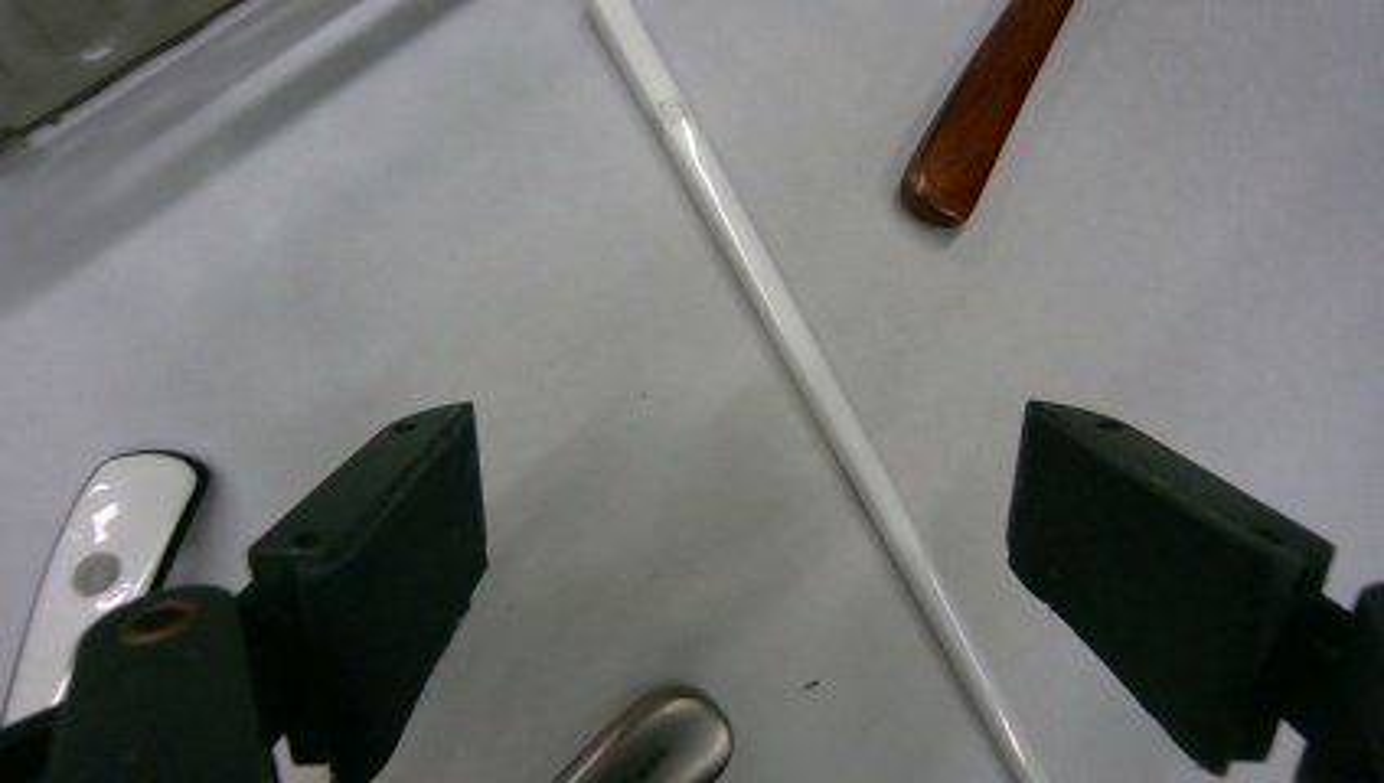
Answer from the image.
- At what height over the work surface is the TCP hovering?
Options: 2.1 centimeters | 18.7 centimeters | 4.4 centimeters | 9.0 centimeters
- 2.1 centimeters
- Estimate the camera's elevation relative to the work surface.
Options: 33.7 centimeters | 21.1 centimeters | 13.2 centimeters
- 13.2 centimeters
